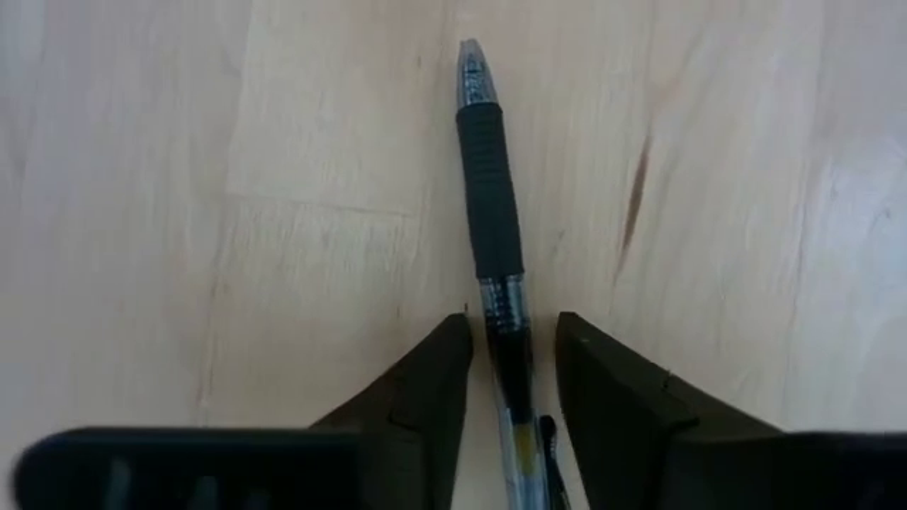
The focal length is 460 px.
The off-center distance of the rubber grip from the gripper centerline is 4 millimetres to the left.
